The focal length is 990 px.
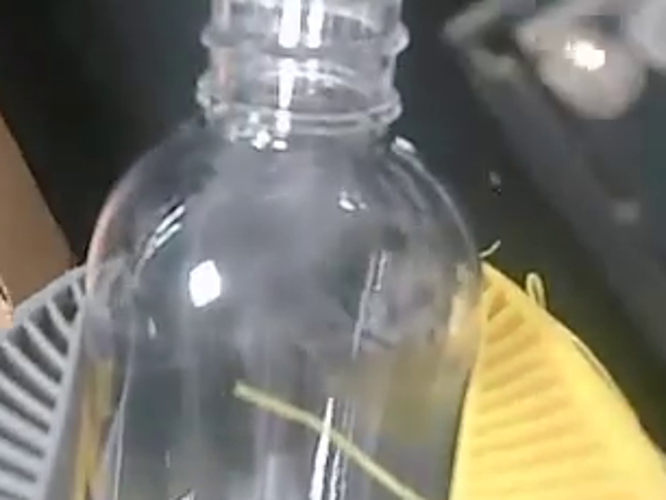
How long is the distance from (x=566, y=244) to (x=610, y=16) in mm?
51

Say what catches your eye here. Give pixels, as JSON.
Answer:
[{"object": "clear uncapped bottle", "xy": [286, 351]}]

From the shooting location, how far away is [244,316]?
0.324 feet

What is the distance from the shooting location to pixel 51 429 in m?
0.098

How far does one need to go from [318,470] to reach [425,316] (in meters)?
0.019

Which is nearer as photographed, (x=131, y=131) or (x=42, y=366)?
(x=42, y=366)

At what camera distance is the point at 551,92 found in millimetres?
219

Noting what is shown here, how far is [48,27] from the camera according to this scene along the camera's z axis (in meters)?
0.227

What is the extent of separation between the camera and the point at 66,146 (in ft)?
0.752

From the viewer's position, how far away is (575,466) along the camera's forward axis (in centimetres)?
9.8

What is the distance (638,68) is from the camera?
21.7cm

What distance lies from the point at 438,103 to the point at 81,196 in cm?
8.6

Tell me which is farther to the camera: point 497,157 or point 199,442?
point 497,157

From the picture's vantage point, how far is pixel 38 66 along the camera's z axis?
228 mm

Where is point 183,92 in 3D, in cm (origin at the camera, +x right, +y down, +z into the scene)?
(-3.5, -3.6, 22.6)

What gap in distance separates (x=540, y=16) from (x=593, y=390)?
130mm

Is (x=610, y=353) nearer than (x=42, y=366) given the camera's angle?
No

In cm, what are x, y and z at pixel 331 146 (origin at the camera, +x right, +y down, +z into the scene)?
(0.0, -1.0, 10.0)
